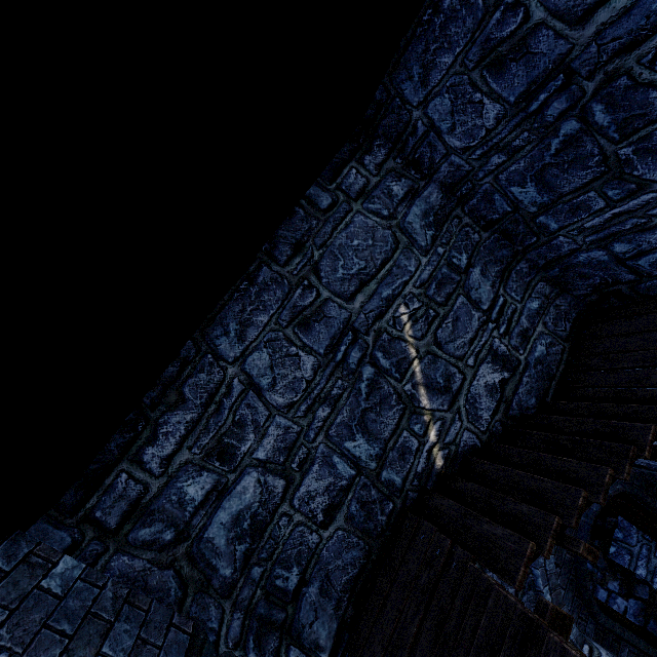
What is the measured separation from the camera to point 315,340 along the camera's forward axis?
4.09m

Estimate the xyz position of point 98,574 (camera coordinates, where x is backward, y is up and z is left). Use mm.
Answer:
(-2496, -1868, 1751)

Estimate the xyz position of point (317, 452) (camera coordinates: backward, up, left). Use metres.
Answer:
(-3.87, -1.46, 0.13)

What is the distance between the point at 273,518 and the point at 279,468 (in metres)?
0.52

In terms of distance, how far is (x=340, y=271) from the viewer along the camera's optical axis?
435 centimetres

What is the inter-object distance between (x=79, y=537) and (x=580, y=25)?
6.36 meters

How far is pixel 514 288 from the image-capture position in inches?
203

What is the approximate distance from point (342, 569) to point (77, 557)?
2.59m

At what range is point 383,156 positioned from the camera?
482 centimetres

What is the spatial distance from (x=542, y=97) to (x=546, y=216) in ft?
5.22

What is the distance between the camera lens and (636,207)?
3.87 metres

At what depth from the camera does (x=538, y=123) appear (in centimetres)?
370

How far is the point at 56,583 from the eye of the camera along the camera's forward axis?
227 centimetres

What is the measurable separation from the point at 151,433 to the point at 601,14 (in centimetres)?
566

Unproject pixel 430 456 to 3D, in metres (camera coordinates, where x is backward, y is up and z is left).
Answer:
(-4.27, -1.66, -1.33)

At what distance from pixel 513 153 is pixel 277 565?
5.57 m

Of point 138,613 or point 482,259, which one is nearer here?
point 138,613

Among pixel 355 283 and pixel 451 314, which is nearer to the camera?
pixel 355 283

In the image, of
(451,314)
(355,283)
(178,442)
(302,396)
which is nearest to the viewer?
(178,442)

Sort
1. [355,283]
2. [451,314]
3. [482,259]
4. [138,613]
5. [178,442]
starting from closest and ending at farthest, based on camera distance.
[138,613] < [178,442] < [355,283] < [451,314] < [482,259]

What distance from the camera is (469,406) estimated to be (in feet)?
14.9

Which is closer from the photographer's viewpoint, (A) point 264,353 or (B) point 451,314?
(A) point 264,353

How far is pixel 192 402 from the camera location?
11.8 ft
